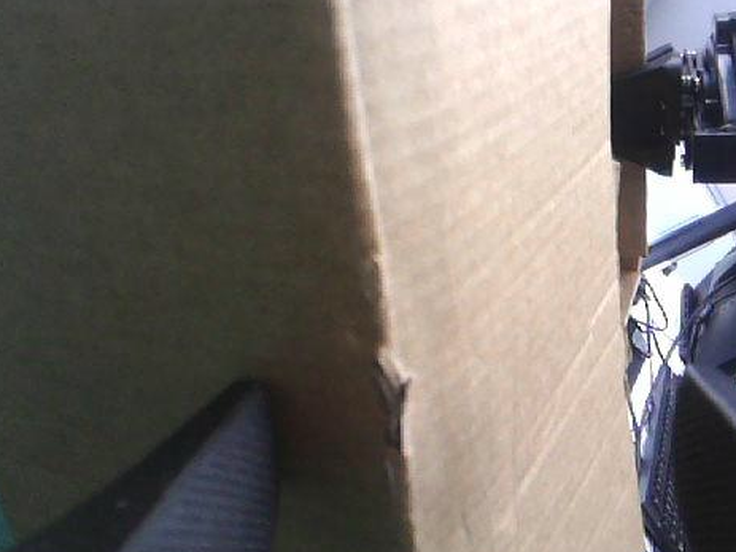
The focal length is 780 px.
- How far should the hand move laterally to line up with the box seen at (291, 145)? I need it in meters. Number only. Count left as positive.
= +0.024
